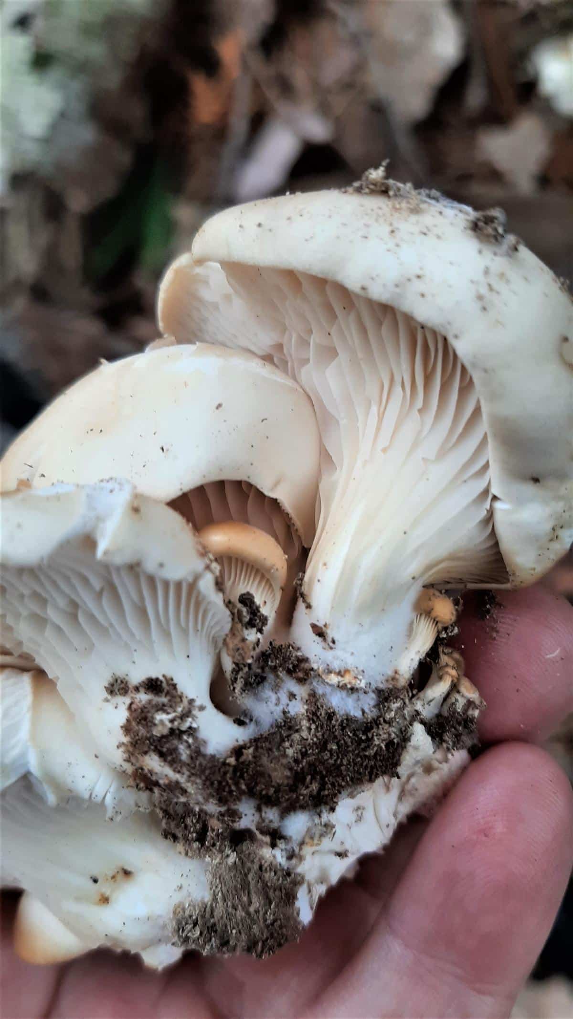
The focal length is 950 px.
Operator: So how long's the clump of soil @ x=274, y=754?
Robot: around 4.7 cm
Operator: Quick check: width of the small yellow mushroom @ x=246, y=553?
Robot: around 1.2 cm
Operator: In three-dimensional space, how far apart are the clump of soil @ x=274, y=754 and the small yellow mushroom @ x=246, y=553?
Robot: around 2.8 cm
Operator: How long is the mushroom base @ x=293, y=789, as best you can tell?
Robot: around 4.7 cm
